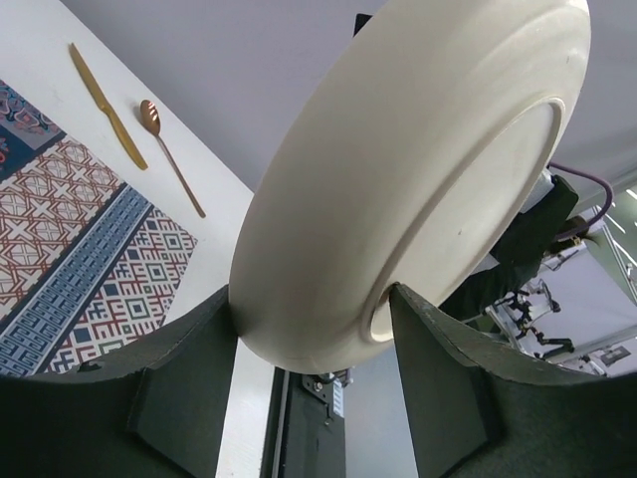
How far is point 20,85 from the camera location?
0.459 m

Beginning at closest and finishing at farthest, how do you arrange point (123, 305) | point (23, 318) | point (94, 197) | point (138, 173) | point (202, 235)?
1. point (23, 318)
2. point (123, 305)
3. point (94, 197)
4. point (138, 173)
5. point (202, 235)

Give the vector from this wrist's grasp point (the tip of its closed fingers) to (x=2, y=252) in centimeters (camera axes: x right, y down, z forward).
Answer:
(-28.9, -1.0, 20.2)

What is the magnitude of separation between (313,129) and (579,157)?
864mm

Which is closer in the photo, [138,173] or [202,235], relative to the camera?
[138,173]

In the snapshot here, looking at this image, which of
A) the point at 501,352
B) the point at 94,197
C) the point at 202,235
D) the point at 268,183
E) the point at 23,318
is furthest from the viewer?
the point at 202,235

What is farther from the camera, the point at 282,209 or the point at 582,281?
the point at 582,281

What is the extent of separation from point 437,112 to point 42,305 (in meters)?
0.399

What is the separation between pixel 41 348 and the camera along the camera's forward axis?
33.9 cm

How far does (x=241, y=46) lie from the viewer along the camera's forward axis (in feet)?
2.252

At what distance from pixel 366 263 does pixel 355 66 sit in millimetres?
50

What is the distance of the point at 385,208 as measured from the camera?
98mm

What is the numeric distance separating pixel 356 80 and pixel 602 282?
4146mm

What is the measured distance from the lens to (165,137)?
647mm

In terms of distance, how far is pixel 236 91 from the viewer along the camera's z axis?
73.1cm

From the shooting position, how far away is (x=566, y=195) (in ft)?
1.381

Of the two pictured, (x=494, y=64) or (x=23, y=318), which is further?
(x=23, y=318)

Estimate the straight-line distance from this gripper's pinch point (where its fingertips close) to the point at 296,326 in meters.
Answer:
0.034

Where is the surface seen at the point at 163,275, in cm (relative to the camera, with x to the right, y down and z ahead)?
(-20.0, 3.8, 49.6)

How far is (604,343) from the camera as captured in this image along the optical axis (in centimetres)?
318.9

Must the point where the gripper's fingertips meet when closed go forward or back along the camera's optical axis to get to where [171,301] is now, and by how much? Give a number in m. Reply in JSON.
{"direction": "forward", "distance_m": 0.337}

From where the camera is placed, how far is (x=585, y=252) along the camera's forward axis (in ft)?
11.516

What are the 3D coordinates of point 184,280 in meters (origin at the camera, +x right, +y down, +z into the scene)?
(-0.183, 0.047, 0.523)

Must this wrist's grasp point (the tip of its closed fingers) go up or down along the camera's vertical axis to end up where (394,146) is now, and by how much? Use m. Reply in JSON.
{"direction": "up", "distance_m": 0.041}

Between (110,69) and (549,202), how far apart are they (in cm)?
66.2

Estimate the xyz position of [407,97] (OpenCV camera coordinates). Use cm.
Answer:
(2.0, -3.5, 9.1)

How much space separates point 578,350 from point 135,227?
11.558ft
